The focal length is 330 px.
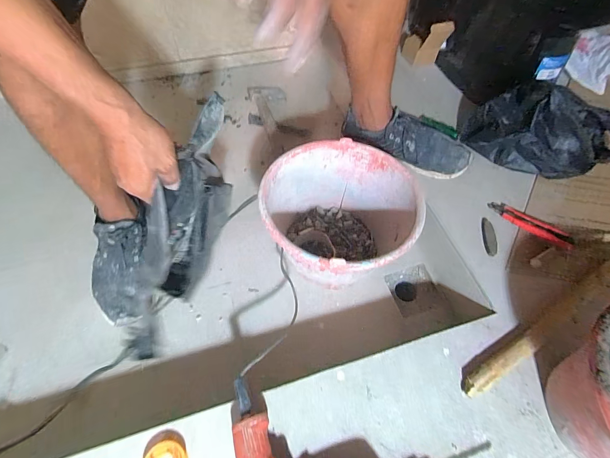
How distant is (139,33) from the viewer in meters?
0.95

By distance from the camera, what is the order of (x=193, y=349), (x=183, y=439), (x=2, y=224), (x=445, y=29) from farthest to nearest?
(x=445, y=29)
(x=2, y=224)
(x=193, y=349)
(x=183, y=439)

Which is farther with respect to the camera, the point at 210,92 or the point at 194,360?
the point at 210,92

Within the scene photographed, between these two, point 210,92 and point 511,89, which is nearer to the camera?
point 511,89

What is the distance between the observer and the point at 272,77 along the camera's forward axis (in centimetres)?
112.0

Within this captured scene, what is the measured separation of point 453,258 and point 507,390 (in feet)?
0.79

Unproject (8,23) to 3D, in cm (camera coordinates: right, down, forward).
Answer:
(-24.2, -16.7, 26.9)

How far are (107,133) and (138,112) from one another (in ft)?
0.13

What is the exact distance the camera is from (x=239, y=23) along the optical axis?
101.4 cm

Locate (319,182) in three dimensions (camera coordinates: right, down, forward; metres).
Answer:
(0.032, -0.101, 0.723)

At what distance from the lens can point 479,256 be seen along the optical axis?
62.6cm

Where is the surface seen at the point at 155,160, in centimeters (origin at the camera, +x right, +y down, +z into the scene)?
(-17.3, -7.9, 38.0)

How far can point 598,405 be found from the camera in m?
0.37

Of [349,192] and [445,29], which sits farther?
[445,29]

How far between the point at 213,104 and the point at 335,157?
0.28 metres

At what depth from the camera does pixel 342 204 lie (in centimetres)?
78.0

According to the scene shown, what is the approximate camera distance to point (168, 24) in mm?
969

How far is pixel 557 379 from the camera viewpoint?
0.47m

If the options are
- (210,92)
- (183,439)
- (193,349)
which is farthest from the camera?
(210,92)

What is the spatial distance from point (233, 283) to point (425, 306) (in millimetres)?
407

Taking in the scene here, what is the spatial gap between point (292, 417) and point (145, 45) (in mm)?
1066

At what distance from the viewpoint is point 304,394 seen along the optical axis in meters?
0.47

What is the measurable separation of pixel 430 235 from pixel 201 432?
556 millimetres
